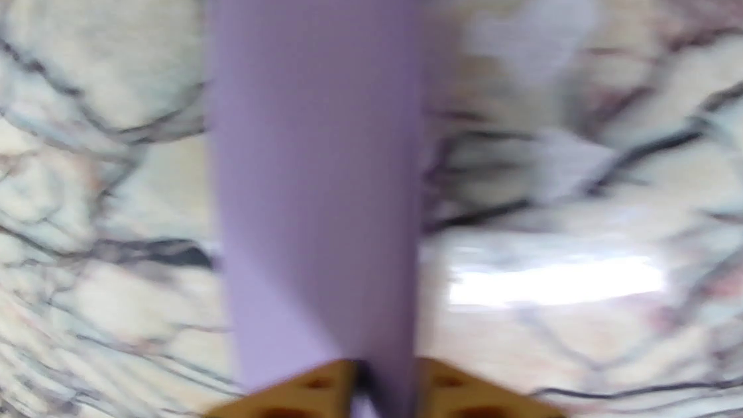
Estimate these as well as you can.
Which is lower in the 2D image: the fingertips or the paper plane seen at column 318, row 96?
The fingertips are lower in the 2D image.
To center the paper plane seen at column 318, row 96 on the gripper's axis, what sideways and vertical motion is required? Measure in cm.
Move 1.1 centimeters to the left and 4.2 centimeters up.
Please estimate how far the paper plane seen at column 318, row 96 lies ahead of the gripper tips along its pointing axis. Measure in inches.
Still 2.1 inches.
